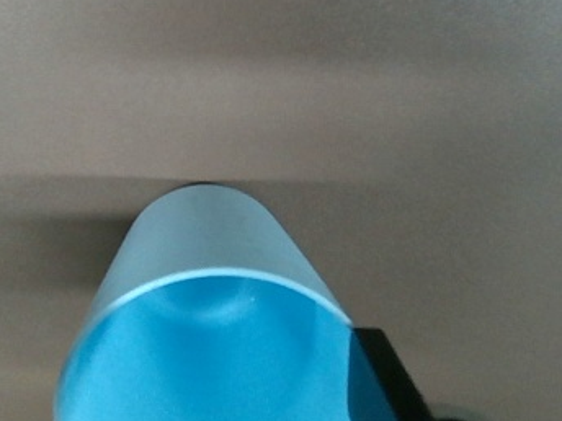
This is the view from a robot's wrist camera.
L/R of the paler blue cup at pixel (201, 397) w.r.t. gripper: right
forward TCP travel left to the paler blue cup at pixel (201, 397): 3.2 centimeters
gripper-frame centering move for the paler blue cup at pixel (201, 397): 1.0 centimeters to the right / 2.7 centimeters down
